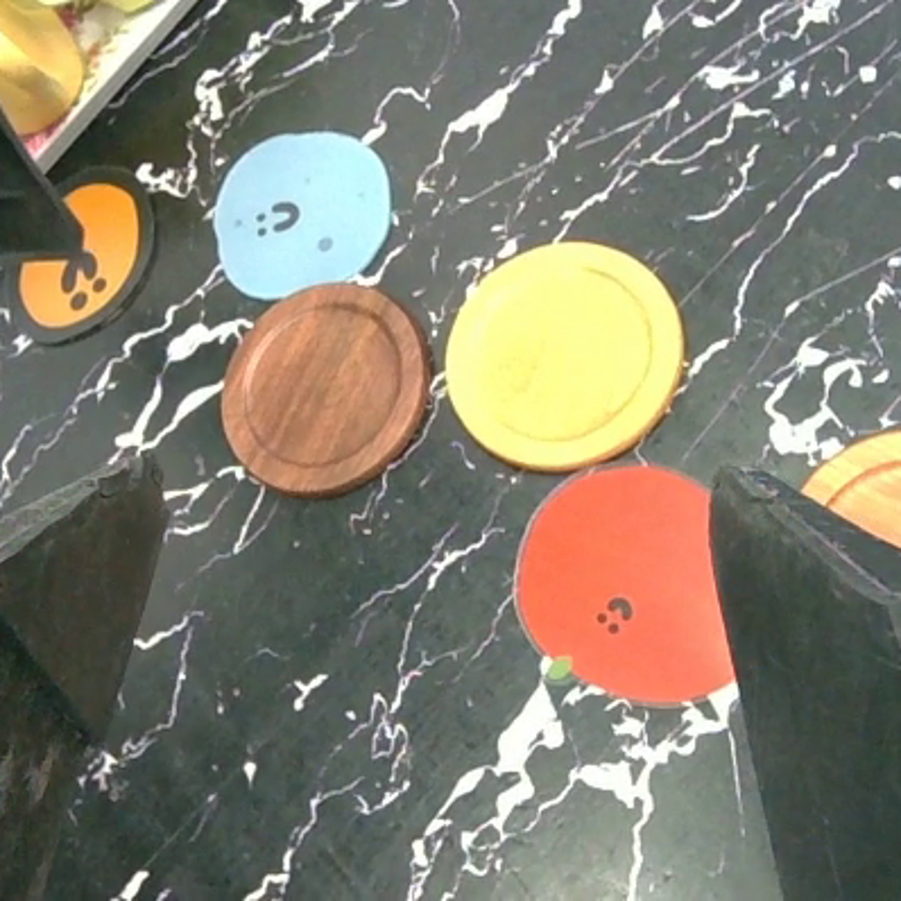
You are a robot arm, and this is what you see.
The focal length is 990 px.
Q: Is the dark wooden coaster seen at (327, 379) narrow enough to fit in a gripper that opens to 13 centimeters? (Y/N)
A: Y
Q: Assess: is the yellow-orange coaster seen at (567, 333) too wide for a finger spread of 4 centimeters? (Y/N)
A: Y
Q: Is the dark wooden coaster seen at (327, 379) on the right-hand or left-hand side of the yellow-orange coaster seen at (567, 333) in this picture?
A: left
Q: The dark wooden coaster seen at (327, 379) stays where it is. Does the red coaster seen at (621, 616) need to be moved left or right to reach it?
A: left
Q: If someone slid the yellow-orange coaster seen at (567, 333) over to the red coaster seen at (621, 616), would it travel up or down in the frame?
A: down
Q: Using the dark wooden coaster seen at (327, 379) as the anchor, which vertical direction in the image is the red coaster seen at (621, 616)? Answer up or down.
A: down
